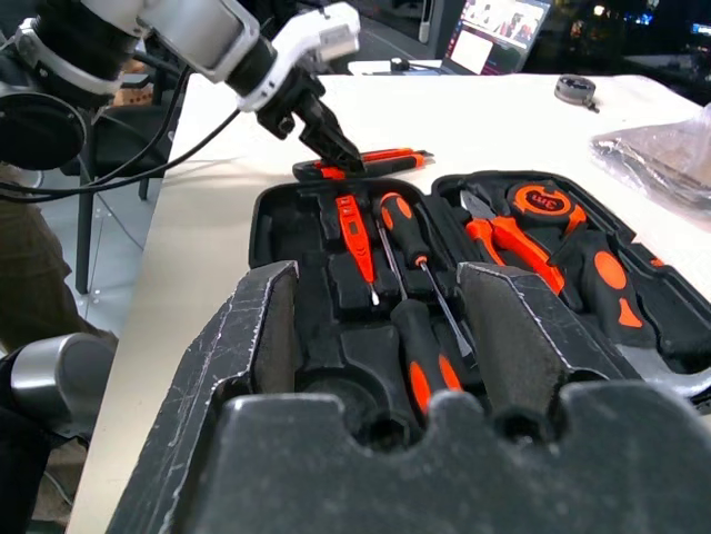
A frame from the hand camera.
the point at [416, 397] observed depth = 228 millimeters.
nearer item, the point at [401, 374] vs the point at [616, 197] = The point at [401, 374].
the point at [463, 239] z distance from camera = 321 millimeters.
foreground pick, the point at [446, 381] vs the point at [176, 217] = The point at [446, 381].
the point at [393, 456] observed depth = 55 millimeters.
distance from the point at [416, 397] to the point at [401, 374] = 14 millimeters.
